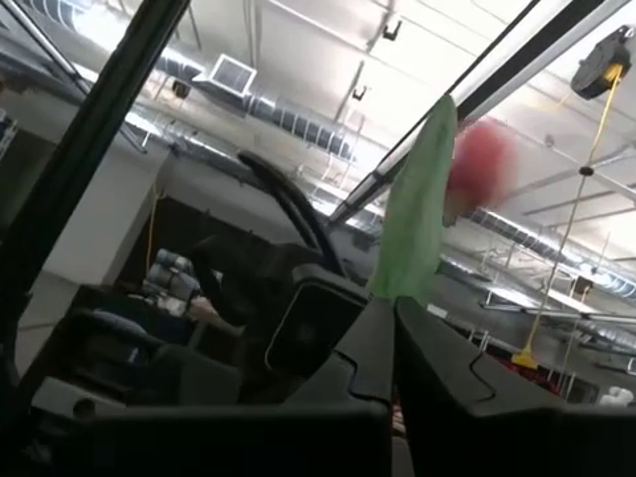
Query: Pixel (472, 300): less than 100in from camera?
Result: Nope
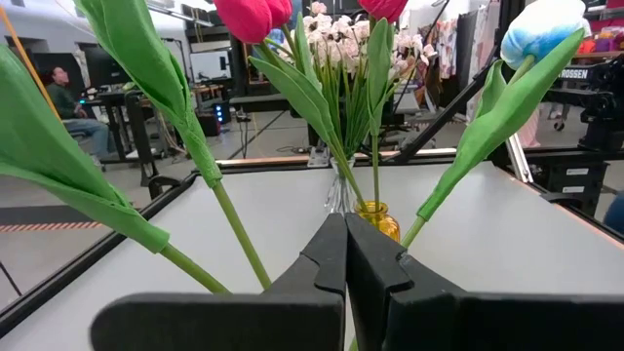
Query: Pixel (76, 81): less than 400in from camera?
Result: Yep
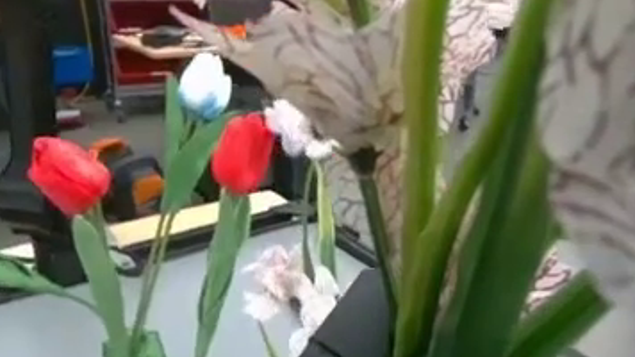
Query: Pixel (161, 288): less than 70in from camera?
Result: Yep
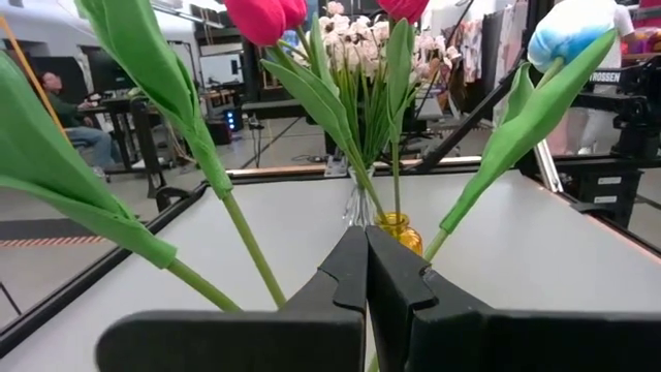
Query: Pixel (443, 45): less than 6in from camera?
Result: Nope
